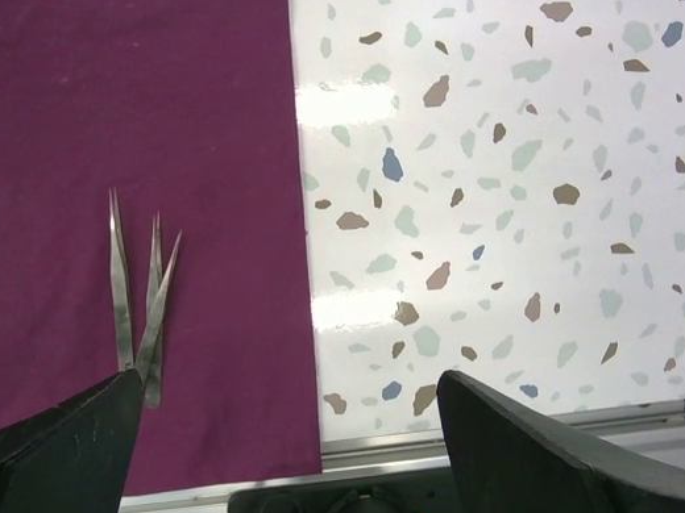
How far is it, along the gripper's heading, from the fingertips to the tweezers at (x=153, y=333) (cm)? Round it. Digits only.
13
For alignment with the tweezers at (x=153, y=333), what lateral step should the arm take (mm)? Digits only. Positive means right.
-90
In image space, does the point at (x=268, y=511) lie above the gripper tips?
No.
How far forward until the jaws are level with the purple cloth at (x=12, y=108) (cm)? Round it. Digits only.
21
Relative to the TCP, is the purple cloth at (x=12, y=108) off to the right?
No.
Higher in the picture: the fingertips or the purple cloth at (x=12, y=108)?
The purple cloth at (x=12, y=108).
